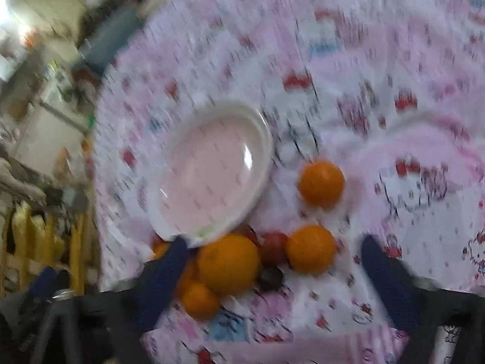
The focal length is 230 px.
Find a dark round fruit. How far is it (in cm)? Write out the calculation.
Pixel: (271, 278)
Edge pixels: (257, 279), (283, 279)
Size in the image = 283 − 257 = 26 px
Real size ≈ 2.3 cm
Distance = focal length × real size / size in the image = 230 × 2.3 / 26 = 20.3 cm
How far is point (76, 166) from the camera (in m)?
1.45
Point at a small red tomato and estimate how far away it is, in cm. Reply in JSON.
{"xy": [271, 250], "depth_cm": 20.6}
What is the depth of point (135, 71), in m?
0.49
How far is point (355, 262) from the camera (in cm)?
17.5
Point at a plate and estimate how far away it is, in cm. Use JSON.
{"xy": [208, 179], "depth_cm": 29.9}
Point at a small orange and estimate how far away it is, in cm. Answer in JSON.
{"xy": [312, 245], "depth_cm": 18.1}
